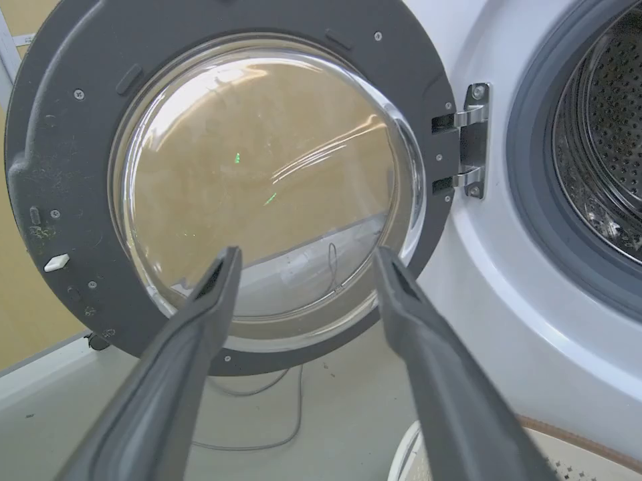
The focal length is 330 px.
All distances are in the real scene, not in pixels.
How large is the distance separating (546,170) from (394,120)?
216 mm

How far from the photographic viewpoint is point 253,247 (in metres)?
0.327

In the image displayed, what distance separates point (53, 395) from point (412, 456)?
851 millimetres

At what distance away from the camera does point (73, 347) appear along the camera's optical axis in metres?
0.868

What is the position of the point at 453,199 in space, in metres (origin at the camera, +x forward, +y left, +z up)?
(0.433, -0.171, 0.053)

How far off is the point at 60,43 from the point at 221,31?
131mm

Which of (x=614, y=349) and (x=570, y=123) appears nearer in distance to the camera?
(x=614, y=349)

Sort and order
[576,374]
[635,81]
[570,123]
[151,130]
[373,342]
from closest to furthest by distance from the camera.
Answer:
[151,130] < [576,374] < [635,81] < [570,123] < [373,342]

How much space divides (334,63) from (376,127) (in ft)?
0.237

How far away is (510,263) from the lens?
17.91 inches

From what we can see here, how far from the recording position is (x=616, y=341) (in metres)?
0.375

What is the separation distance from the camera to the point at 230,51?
0.281 m

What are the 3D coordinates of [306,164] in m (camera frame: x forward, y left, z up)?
(0.324, 0.014, 0.076)

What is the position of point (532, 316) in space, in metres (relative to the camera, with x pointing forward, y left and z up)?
(0.448, -0.282, -0.101)

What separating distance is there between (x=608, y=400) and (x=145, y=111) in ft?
1.928

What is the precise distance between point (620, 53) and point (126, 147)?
2.640 ft

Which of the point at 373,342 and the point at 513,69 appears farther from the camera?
the point at 373,342

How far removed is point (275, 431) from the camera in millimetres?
645

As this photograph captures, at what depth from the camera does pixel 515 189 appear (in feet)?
1.343

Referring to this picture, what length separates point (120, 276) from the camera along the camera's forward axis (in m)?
0.323

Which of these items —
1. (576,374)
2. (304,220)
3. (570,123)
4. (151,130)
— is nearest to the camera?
(151,130)

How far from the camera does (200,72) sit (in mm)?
277

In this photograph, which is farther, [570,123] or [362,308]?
[570,123]
